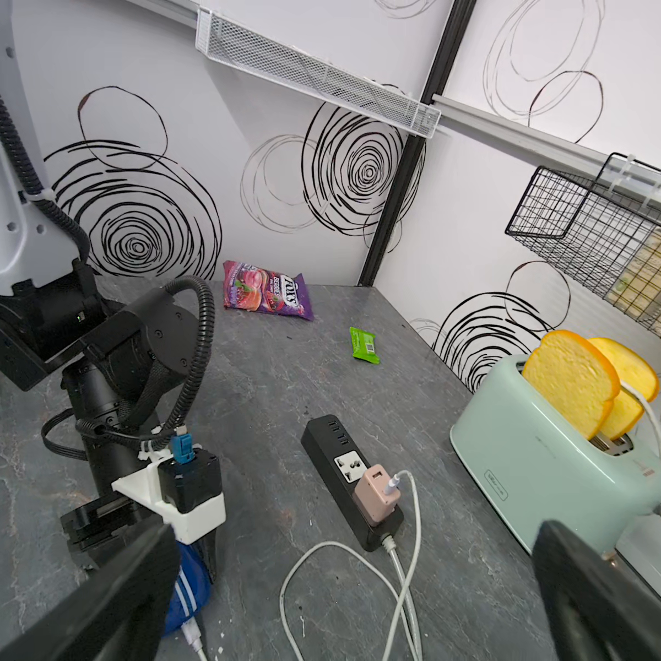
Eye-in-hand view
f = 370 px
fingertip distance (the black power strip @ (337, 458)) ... 0.372 m
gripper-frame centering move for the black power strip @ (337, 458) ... left by 0.029 m, down by 0.247 m
